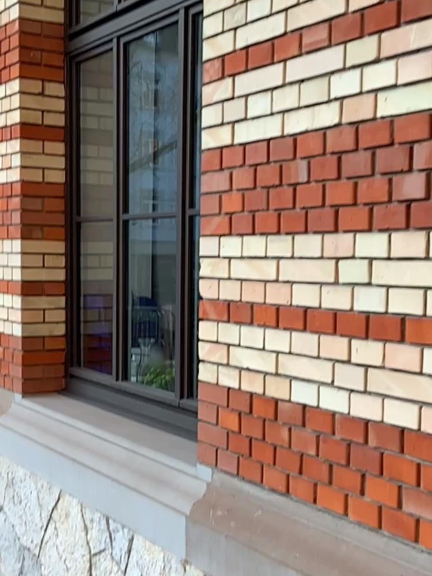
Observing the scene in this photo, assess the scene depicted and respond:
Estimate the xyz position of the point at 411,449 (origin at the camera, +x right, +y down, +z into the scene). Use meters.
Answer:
(0.49, 0.41, 2.32)

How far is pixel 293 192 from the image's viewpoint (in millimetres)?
2717

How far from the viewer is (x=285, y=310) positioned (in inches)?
109

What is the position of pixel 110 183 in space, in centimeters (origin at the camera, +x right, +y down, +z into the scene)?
(-50, -49, 438)

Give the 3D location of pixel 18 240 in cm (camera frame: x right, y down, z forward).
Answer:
(-101, -24, 474)

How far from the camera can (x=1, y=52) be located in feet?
15.8

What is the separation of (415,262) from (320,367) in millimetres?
470

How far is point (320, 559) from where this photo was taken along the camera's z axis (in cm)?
250

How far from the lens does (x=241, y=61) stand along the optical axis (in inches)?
115

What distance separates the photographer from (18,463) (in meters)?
4.38

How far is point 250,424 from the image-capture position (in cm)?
293

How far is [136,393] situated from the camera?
13.8ft

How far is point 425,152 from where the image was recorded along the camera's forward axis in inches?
89.6

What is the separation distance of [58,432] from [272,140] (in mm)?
1813
